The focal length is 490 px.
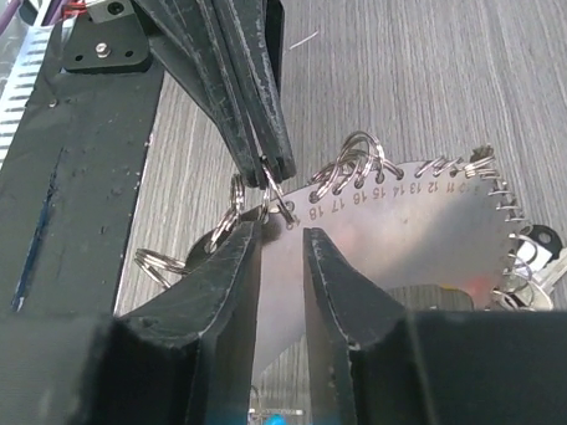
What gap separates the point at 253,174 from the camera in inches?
5.67

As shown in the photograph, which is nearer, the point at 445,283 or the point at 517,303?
the point at 445,283

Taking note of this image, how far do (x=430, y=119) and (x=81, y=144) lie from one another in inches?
9.02

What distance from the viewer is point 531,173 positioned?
26.6 centimetres

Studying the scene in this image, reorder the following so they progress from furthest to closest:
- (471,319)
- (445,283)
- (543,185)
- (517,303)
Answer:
(543,185) > (517,303) > (445,283) > (471,319)

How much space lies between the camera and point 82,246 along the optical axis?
0.295 meters

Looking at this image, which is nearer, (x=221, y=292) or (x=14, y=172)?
(x=221, y=292)

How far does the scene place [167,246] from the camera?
28.5 centimetres

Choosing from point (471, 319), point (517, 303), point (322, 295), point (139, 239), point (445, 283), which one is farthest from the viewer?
point (139, 239)

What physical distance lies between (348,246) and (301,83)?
17.0 centimetres

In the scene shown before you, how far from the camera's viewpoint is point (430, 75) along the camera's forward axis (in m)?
0.304

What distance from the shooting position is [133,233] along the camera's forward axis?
0.293m

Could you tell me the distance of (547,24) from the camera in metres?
0.306

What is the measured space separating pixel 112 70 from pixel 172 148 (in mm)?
86

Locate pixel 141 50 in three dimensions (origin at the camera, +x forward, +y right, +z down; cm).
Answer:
(34.6, -10.3, -11.8)

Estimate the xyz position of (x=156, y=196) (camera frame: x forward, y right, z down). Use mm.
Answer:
(301, -79, -10)

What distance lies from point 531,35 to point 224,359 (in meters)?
0.316

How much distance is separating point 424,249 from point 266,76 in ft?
0.321

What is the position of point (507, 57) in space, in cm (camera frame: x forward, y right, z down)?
(30.0, 14.2, -9.8)

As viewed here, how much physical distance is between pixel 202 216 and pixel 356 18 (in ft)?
0.584

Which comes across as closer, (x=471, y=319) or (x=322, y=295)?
(x=471, y=319)

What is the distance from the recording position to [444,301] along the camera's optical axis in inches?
8.26

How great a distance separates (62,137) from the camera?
1.088 ft
